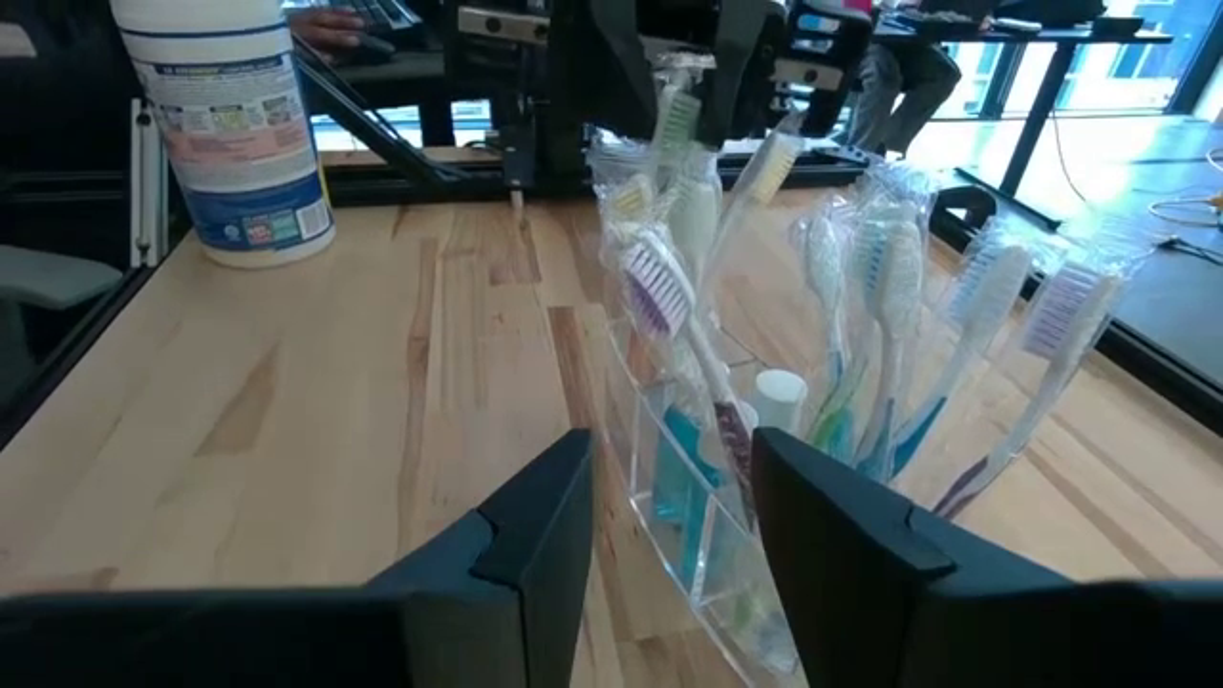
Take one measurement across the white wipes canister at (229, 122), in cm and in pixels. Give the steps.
Physical size ~ 10.3 cm
Edges: (163, 142), (302, 102)
Size in the image = sqrt((302 - 163)**2 + (142 - 102)**2) = 145 px
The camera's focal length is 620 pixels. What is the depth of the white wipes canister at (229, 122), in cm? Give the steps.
Depth = focal length * physical size / size in the image = 620 * 10.3 / 145 = 44.0 cm
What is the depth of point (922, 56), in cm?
260.4
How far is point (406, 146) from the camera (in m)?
0.615
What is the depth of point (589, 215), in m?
0.636
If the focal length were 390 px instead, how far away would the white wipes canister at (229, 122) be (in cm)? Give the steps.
Depth = focal length * physical size / size in the image = 390 * 10.3 / 145 = 27.7 cm
